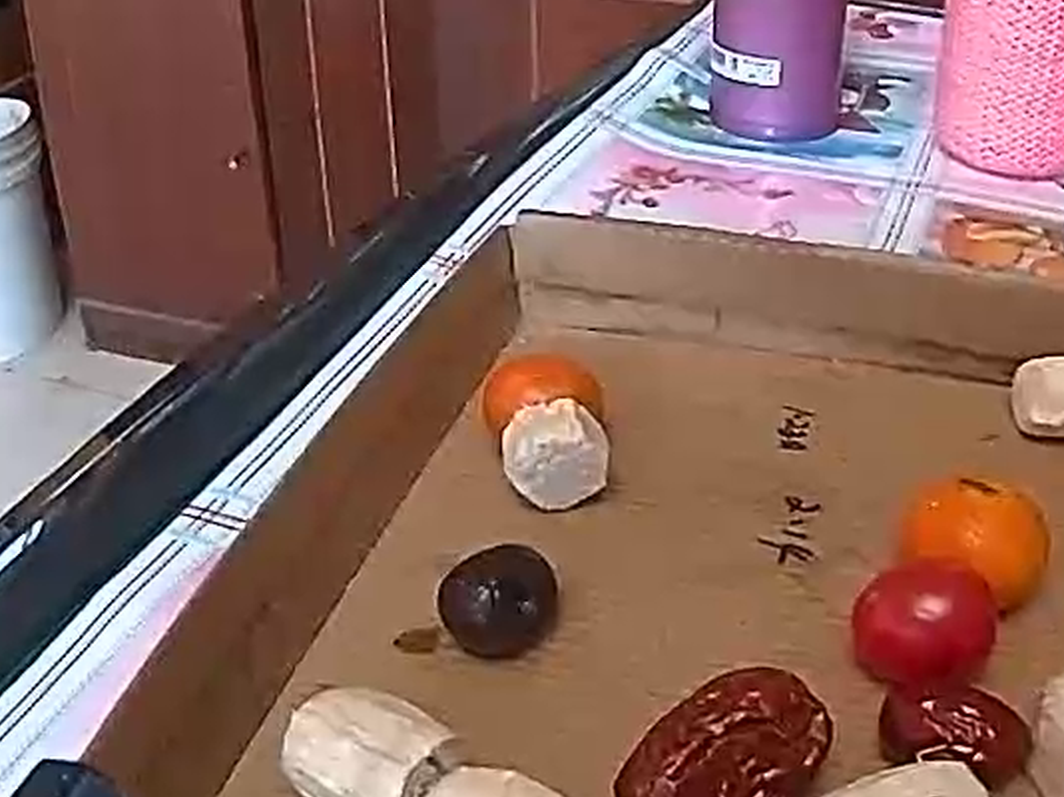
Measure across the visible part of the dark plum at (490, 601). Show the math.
Actual span ~ 2.8 cm
Endpoints: (435, 601), (560, 601)
Span in pixels = 560 - 435 = 125 px
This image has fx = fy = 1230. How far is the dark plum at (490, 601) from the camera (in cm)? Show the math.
Depth = focal length * actual span / span in pixels = 1230 * 2.8 / 125 = 27.6 cm
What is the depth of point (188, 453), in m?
0.344
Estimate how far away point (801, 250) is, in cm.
37.7
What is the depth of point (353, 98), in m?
1.556
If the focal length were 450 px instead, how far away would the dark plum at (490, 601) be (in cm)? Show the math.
Depth = focal length * actual span / span in pixels = 450 * 2.8 / 125 = 10.1 cm
